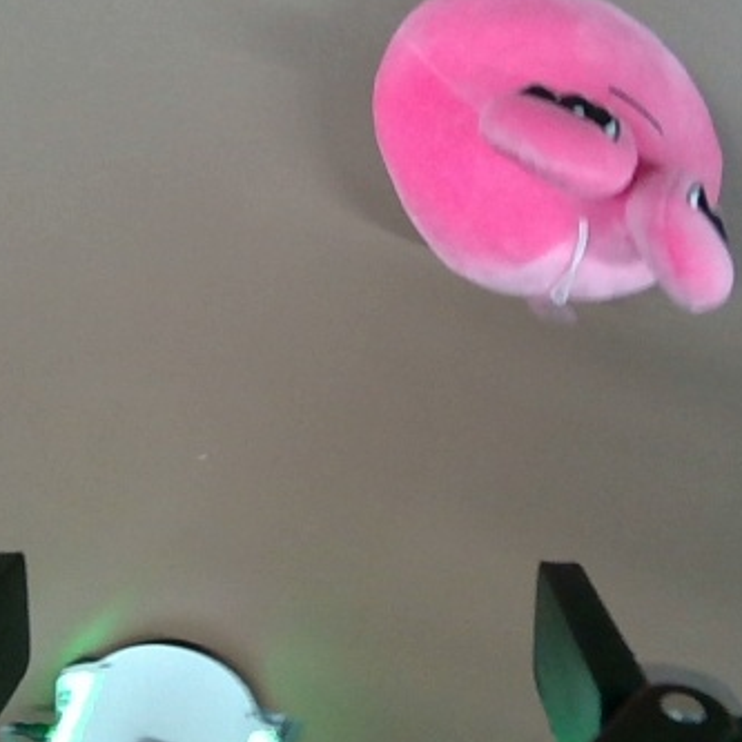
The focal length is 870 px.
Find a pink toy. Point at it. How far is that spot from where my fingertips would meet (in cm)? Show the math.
Where the fingertips would meet: at (282, 614), depth ≈ 16.4 cm
Pink toy: at (549, 145), depth ≈ 32.2 cm
Forward = object depth - fingertip depth = 32.2 - 16.4 = 15.8 cm
Right of the fingertips ≈ 9.0 cm
Down from the fingertips ≈ -11.5 cm
Total distance = √(forward² + right² + down²) = √(15.8² + 9.0² + (-11.5)²) = 21.5 cm
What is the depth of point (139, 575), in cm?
64.9
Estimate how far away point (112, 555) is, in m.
0.643
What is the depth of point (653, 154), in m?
0.371
